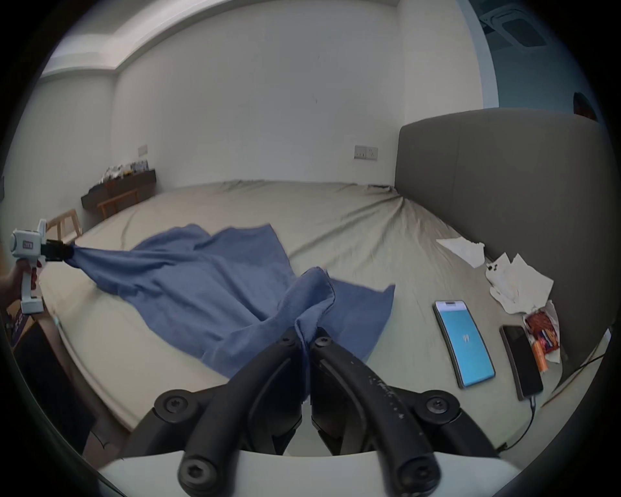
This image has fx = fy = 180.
1. Is distance camera to point (264, 138) smaller than 2100 millimeters? Yes or no?
Yes
2. Checking: how far is point (316, 154) from my camera right now, in mm? Just the number.
1251
3. Is point (345, 90) farther from the camera than point (227, 253), or is it the other way around?
point (345, 90)
4. Which sits further from the lens, point (412, 348) or point (163, 183)?
point (163, 183)
5. Point (431, 323) is how far from the camera, in mm? Just the number.
243
6. What is the true 3D distance from point (431, 323) to point (227, 253), in mm? Just the number.
437
